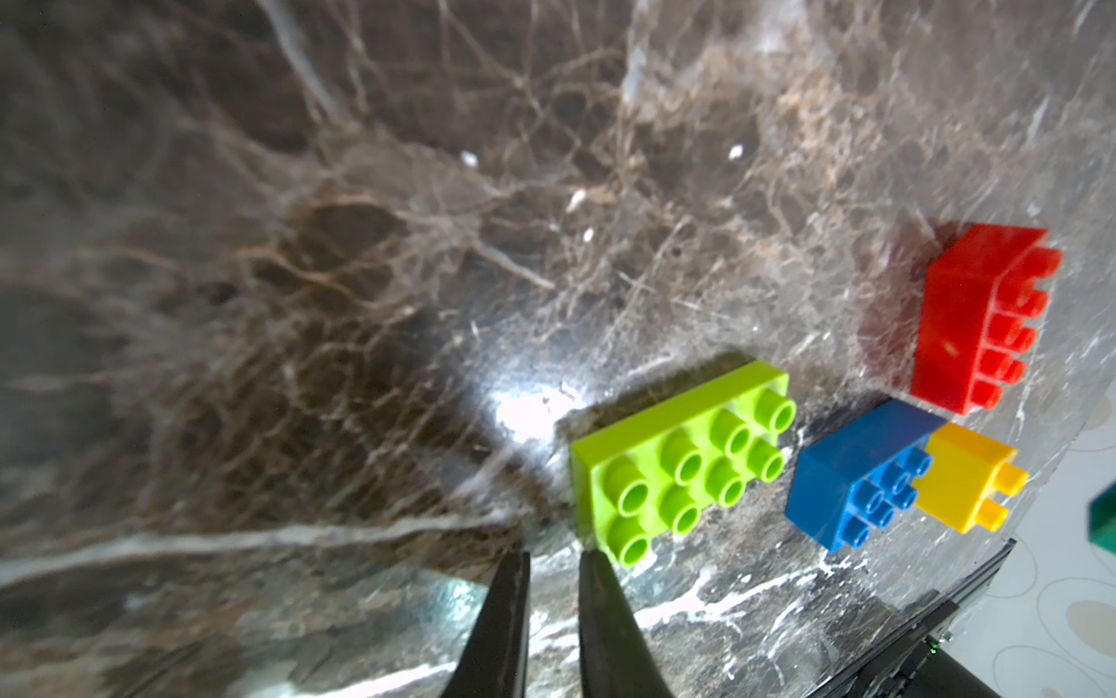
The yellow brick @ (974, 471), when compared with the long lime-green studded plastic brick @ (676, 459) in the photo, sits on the right.
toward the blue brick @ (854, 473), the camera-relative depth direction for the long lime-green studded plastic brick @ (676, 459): farther
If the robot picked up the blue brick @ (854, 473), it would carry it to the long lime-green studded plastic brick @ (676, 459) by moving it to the left in the frame.
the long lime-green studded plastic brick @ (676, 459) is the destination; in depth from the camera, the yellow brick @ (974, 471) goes closer
